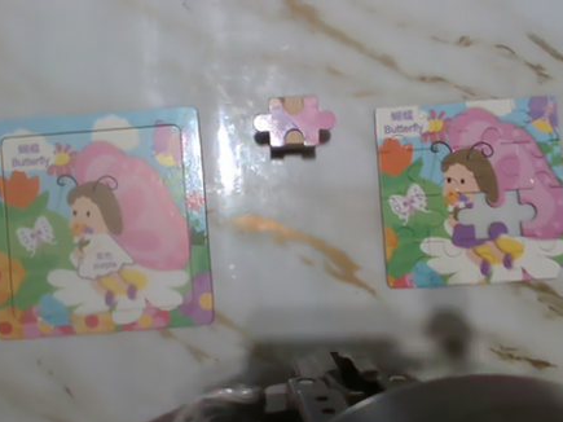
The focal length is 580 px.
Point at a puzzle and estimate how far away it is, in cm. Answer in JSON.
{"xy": [467, 153], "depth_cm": 39.5}
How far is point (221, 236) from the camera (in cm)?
39.9
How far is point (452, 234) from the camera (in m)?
0.394
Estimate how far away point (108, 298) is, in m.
0.397
